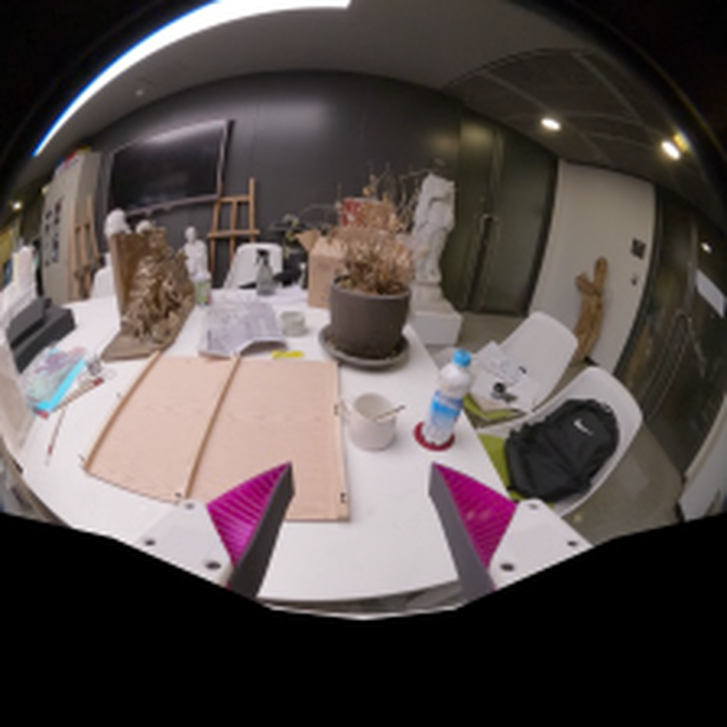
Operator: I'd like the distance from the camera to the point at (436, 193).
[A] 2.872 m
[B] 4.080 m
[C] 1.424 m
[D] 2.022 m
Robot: [D]
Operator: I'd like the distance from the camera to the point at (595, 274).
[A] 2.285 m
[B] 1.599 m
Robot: [A]
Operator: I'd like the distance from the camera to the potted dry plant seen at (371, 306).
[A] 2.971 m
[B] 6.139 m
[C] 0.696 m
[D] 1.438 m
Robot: [C]
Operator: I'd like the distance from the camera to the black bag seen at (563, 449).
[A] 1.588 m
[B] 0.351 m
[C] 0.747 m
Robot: [C]
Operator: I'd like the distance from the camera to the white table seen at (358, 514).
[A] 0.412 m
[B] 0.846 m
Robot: [A]
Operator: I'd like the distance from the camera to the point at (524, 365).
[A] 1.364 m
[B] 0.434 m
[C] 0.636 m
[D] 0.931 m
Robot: [A]
